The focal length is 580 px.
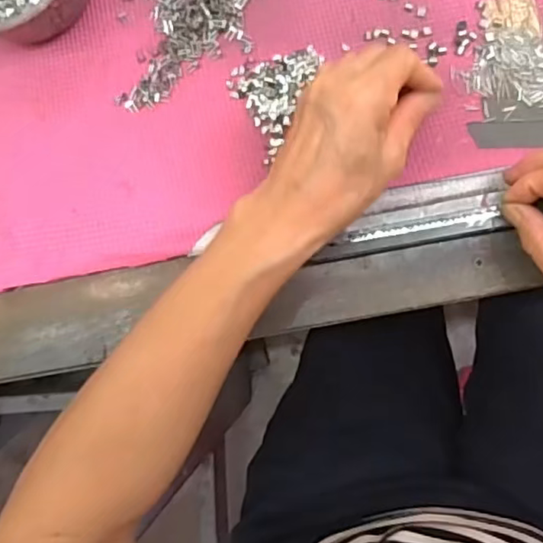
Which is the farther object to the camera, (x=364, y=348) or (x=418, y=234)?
(x=364, y=348)

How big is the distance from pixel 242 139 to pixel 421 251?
0.14 m

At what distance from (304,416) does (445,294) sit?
0.27 m

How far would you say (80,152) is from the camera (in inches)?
16.36

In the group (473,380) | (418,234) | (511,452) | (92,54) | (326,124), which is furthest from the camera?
(473,380)

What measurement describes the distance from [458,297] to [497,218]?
6.0 cm

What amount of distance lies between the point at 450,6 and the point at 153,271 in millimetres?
275

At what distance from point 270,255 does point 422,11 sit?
0.683 ft

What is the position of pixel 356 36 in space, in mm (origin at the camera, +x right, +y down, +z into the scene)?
(59, -162, 381)

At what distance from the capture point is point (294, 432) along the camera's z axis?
0.59m

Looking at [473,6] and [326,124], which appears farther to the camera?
[473,6]

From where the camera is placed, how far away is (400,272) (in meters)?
0.38

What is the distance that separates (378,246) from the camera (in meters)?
0.36

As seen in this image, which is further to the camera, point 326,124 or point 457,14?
point 457,14

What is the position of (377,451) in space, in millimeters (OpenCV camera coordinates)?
(99, 160, 554)

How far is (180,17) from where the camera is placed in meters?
0.40

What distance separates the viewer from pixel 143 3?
1.348 feet

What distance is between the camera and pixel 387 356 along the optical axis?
0.59m

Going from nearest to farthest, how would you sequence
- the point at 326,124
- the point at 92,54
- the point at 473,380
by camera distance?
the point at 326,124, the point at 92,54, the point at 473,380

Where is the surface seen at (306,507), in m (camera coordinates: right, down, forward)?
(0.033, 0.199, 0.541)

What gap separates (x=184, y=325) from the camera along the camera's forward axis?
0.32m

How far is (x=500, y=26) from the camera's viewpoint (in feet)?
1.18

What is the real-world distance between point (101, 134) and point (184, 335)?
0.17 metres
